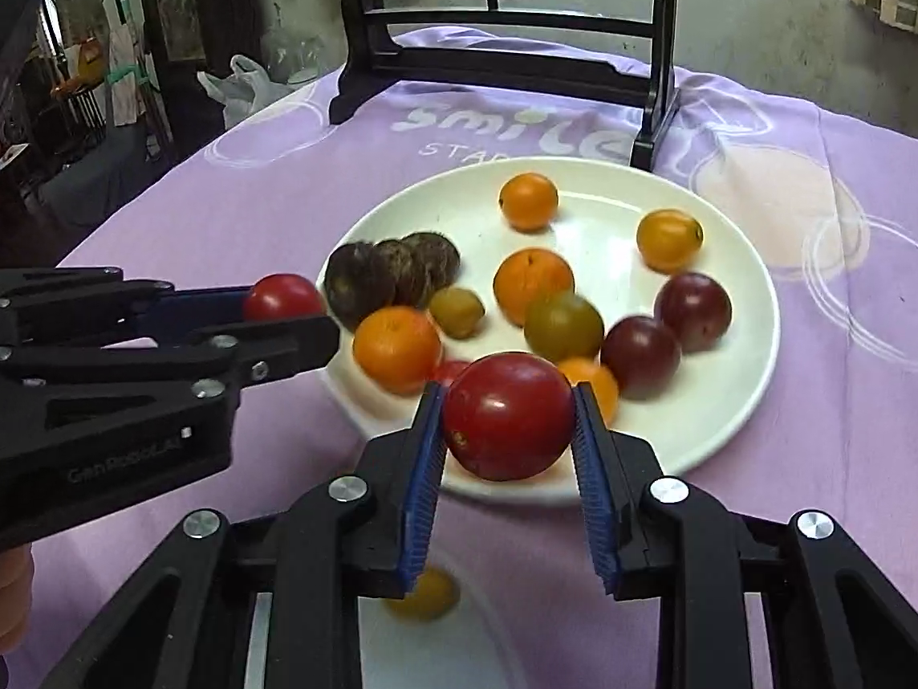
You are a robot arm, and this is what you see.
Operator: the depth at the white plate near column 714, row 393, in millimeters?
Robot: About 224 mm from the camera.
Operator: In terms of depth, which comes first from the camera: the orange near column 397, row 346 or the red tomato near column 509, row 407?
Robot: The red tomato, I think.
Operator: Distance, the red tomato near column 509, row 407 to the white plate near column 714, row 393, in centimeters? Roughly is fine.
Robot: I'd say 16 cm.
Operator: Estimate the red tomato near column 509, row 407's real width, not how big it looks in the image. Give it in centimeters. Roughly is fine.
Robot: The red tomato near column 509, row 407: about 3 cm.
